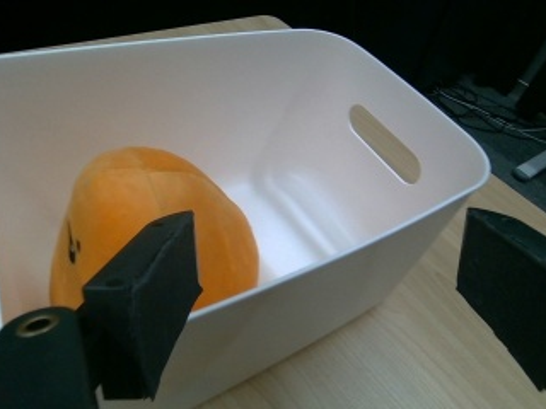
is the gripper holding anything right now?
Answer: no, nothing between the fingers
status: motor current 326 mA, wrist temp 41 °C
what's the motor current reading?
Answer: the motor current is 326 mA.
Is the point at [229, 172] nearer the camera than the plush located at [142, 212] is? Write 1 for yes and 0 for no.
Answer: 0
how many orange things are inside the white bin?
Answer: just one
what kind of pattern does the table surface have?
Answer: it has a light wood grain pattern.
